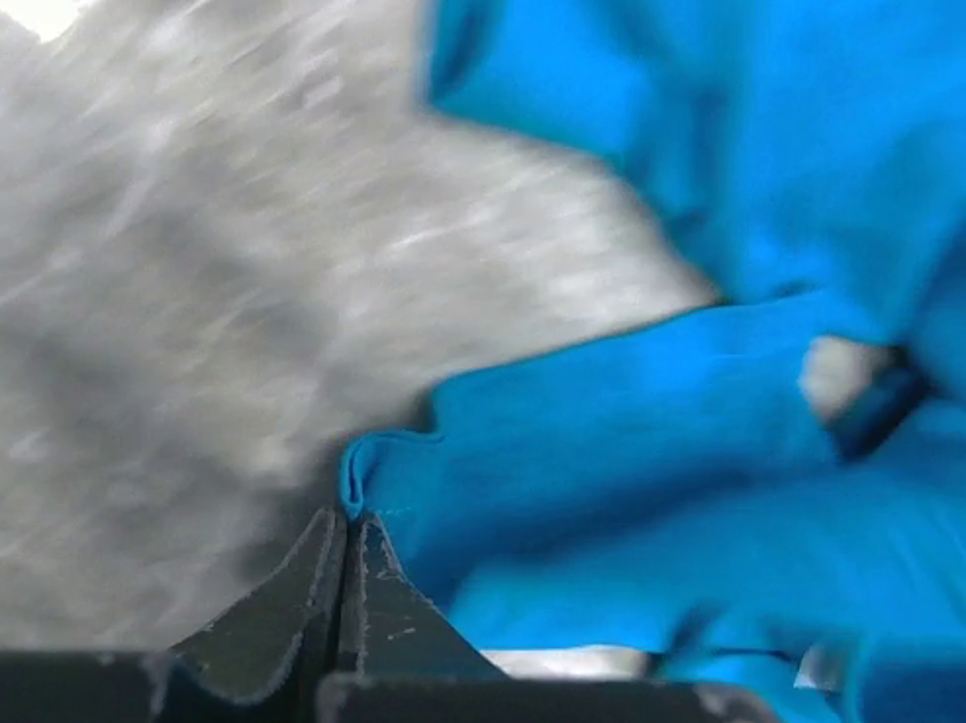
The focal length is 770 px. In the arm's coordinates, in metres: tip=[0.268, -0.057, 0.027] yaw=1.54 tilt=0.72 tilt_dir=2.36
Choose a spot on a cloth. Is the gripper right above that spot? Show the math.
Cloth: pixel (645, 490)
Spot straight below the gripper: (315, 493)
Error right in the image ≈ 0.090 m
Error up in the image ≈ -0.016 m
Image right, in the arm's axes = (cos(yaw), sin(yaw)) = (cos(1.54), sin(1.54)) = (0.031, 1.000)
Image up, in the arm's axes = (-sin(yaw), cos(yaw)) = (-1.000, 0.031)
Move = error right · image right + error up · image up = 0.090 · (0.031, 1.000) + (-0.016) · (-1.000, 0.031) = (0.019, 0.090) m
Target = tip + move = (0.268, -0.057) + (0.019, 0.090) = (0.287, 0.033) m
Distance to move = √(0.019² + 0.090²) = 0.092 m
Lined up (within 0.02 m)? 0.092 ≥ 0.02, so no
